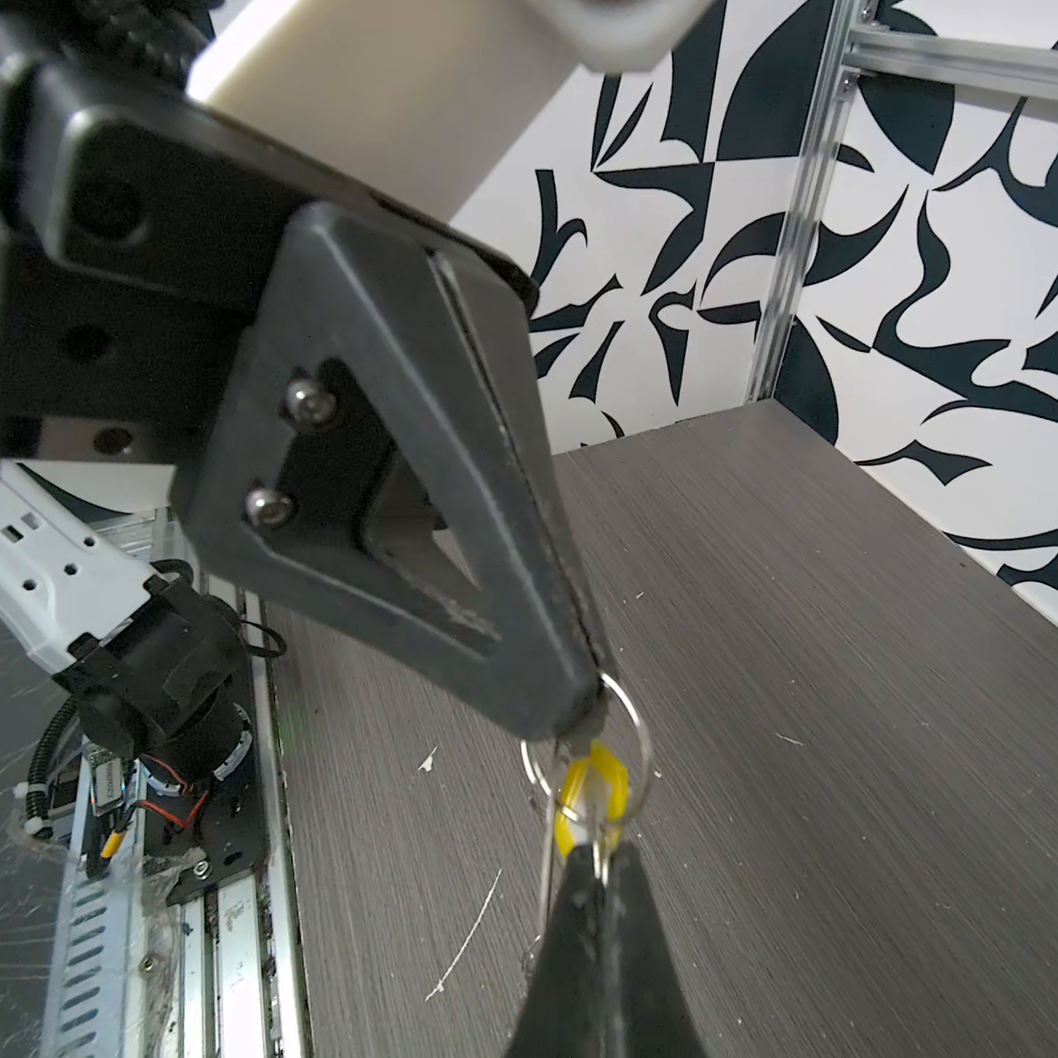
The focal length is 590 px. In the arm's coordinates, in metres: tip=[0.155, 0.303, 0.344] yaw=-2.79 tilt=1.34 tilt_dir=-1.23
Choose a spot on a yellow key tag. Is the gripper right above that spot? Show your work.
Yellow key tag: at (597, 809)
Spot straight below the gripper: below the picture
Gap right in the picture: about 0.000 m
Gap up in the picture: about 0.009 m
Picture right, in the arm's axes = (cos(yaw), sin(yaw)) = (cos(-2.79), sin(-2.79)) = (-0.939, -0.344)
Picture up, in the arm's axes = (-sin(yaw), cos(yaw)) = (0.344, -0.939)
Move = gap right * picture right + gap up * picture up = 0.000 * (-0.939, -0.344) + 0.009 * (0.344, -0.939) = (0.003, -0.008) m
Goal = tip + move = (0.155, 0.303) + (0.003, -0.008) = (0.158, 0.295) m
Length of the move = sqrt(0.003^2 + (-0.008)^2) = 0.009 m
Lined up (within 0.02 m)? 0.009 < 0.02, so yes
